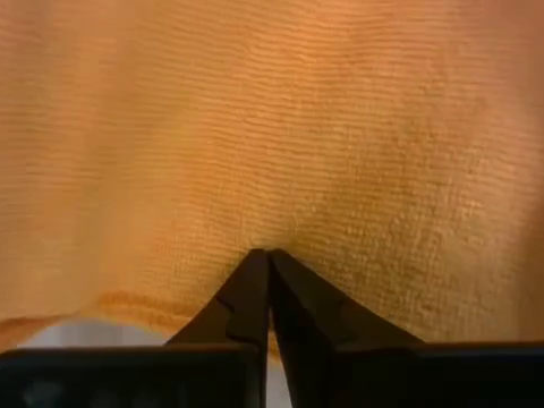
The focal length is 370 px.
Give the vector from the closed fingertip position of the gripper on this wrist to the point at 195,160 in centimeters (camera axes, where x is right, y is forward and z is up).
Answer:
(-2.5, 0.1, 3.1)

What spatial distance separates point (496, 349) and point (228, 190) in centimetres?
8.1

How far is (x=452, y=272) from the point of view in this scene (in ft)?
0.31

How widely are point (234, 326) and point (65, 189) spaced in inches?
3.40

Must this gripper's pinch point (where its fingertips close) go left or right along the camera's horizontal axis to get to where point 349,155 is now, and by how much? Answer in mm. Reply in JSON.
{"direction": "right", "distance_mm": 19}

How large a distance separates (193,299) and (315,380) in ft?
0.17

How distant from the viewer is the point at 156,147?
112 mm

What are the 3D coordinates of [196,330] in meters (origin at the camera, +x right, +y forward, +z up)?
(-0.013, 0.061, -0.021)

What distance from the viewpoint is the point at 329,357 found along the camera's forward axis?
6.2 centimetres

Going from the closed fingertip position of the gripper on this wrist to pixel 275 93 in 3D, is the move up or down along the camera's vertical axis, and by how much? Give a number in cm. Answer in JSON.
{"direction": "up", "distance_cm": 4.9}

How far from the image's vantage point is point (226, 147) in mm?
109

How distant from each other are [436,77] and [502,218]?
0.04 meters

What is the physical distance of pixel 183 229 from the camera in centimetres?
11.1

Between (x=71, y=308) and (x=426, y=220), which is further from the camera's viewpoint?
(x=71, y=308)

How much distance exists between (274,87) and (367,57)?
0.03 meters

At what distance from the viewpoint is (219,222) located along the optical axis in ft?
0.36

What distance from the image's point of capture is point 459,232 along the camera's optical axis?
0.09 m

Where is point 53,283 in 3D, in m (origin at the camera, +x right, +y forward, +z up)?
(-0.075, 0.121, -0.028)

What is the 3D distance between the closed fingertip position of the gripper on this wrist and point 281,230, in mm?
11

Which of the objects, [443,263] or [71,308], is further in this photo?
[71,308]

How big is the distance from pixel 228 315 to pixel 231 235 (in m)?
0.04

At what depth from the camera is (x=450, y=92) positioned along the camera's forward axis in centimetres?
9.6

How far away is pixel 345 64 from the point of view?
0.335 ft

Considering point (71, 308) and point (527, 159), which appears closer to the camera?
point (527, 159)

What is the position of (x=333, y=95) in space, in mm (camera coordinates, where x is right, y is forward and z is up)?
(17, 103, 30)
